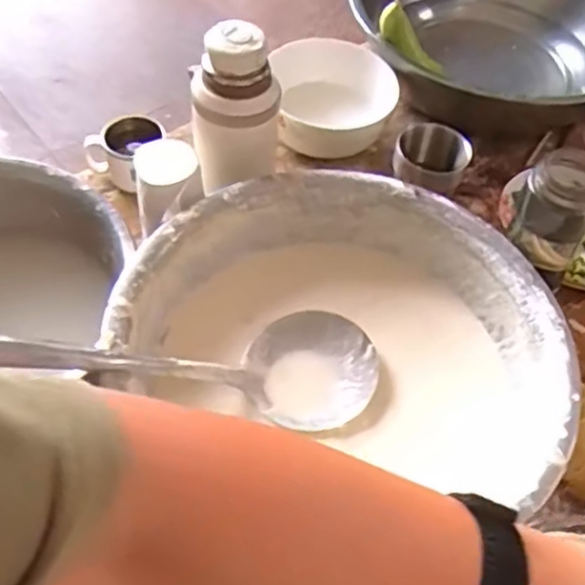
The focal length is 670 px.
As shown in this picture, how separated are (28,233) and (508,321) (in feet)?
1.518

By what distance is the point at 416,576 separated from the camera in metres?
0.243

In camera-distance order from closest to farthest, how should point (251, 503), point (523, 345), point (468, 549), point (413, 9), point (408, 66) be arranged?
point (251, 503) < point (468, 549) < point (523, 345) < point (408, 66) < point (413, 9)

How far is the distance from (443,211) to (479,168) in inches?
8.49

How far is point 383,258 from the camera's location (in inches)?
25.49

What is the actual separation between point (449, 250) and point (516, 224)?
64 millimetres

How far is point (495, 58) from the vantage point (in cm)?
90.2

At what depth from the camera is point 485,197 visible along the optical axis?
2.538 ft

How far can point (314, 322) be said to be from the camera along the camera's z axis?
0.602m

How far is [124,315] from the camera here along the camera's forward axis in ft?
1.718

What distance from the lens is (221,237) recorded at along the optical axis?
2.012ft

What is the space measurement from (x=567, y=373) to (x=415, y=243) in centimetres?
19.1

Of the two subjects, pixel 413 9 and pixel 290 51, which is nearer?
pixel 290 51

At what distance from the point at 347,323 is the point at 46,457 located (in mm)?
419

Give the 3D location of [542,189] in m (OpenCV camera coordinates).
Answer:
(0.207, -0.085, 0.546)

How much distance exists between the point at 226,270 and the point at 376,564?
0.418 meters

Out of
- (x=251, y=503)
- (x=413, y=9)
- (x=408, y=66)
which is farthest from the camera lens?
(x=413, y=9)

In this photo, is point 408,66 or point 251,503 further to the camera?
point 408,66

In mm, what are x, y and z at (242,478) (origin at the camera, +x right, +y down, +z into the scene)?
(-17, 63, 226)

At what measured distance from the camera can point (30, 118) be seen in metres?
2.099

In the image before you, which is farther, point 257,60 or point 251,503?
point 257,60

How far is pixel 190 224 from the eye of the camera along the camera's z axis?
58.5 centimetres

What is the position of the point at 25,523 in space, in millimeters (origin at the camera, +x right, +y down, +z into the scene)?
(-74, 64, 188)
